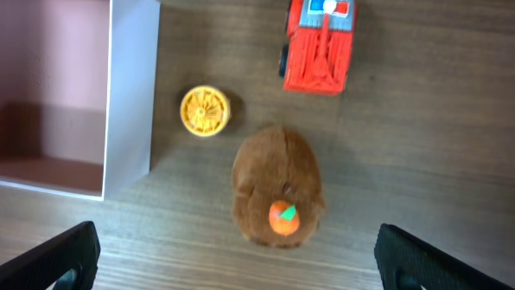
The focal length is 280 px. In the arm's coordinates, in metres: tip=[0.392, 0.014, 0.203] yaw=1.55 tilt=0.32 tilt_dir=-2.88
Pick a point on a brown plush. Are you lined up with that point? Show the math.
Brown plush: at (275, 168)
Where the gripper would land: (255, 155)
Error right in the picture ≈ 0.016 m
Error up in the picture ≈ -0.008 m
Picture right, in the arm's axes = (cos(yaw), sin(yaw)) = (cos(1.55), sin(1.55)) = (0.021, 1.000)
Picture up, in the arm's axes = (-sin(yaw), cos(yaw)) = (-1.000, 0.021)
Move = error right × picture right + error up × picture up = 0.016 × (0.021, 1.000) + (-0.008) × (-1.000, 0.021) = (0.008, 0.016) m
New position = tip + move = (0.392, 0.014) + (0.008, 0.016) = (0.400, 0.030) m
Distance to move = √(0.008² + 0.016²) = 0.018 m
Lined up (within 0.02 m)? 0.018 < 0.02, so yes
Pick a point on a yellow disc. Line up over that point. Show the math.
Yellow disc: at (204, 105)
Where the gripper would land: (255, 155)
Error right in the picture ≈ -0.055 m
Error up in the picture ≈ 0.039 m
Picture right, in the arm's axes = (cos(yaw), sin(yaw)) = (cos(1.55), sin(1.55)) = (0.021, 1.000)
Picture up, in the arm's axes = (-sin(yaw), cos(yaw)) = (-1.000, 0.021)
Move = error right × picture right + error up × picture up = -0.055 × (0.021, 1.000) + 0.039 × (-1.000, 0.021) = (-0.040, -0.054) m
New position = tip + move = (0.392, 0.014) + (-0.040, -0.054) = (0.352, -0.040) m
Distance to move = √((-0.040)² + (-0.054)²) = 0.067 m
Lined up to begin with (within 0.02 m)? 0.067 ≥ 0.02, so no
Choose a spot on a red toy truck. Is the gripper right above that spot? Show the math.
Red toy truck: at (321, 13)
Where the gripper would land: (255, 155)
Error right in the picture ≈ 0.051 m
Error up in the picture ≈ 0.112 m
Picture right, in the arm's axes = (cos(yaw), sin(yaw)) = (cos(1.55), sin(1.55)) = (0.021, 1.000)
Picture up, in the arm's axes = (-sin(yaw), cos(yaw)) = (-1.000, 0.021)
Move = error right × picture right + error up × picture up = 0.051 × (0.021, 1.000) + 0.112 × (-1.000, 0.021) = (-0.111, 0.053) m
New position = tip + move = (0.392, 0.014) + (-0.111, 0.053) = (0.281, 0.067) m
Distance to move = √((-0.111)² + 0.053²) = 0.123 m
Lined up (within 0.02 m)? 0.123 ≥ 0.02, so no
